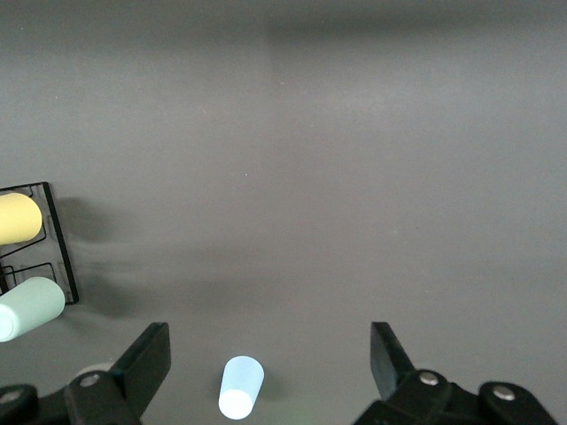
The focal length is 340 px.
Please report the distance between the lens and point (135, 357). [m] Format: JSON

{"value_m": 0.12}

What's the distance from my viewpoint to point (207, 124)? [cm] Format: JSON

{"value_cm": 56}

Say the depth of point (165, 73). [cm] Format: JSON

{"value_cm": 55}

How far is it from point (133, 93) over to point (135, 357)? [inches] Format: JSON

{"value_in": 21}

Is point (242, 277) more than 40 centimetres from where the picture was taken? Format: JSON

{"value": true}

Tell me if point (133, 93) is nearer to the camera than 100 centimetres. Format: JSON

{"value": true}

